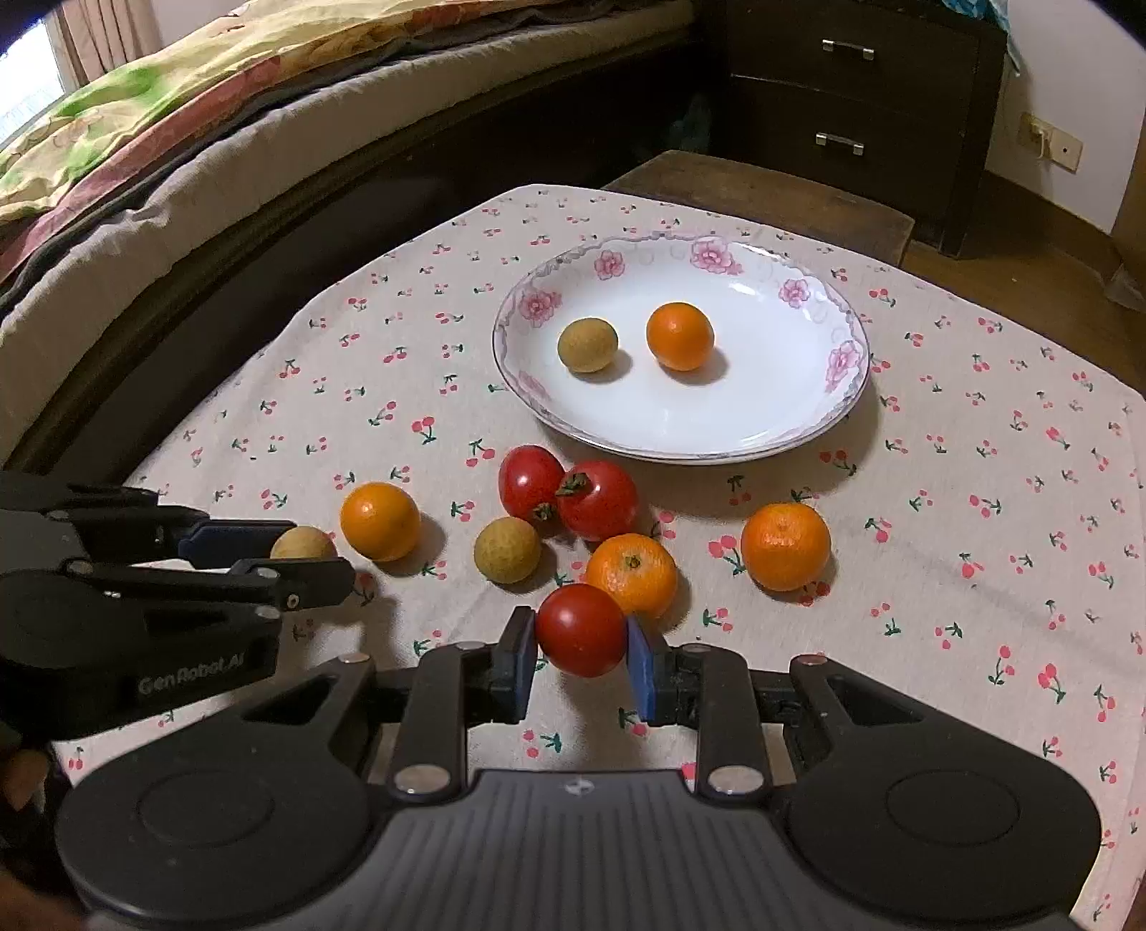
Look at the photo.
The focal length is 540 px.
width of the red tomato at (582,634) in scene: 2.6 cm
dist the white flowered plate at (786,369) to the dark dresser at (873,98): 83.9 cm
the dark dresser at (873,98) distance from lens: 62.5 cm
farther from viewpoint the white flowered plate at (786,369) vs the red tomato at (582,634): the white flowered plate
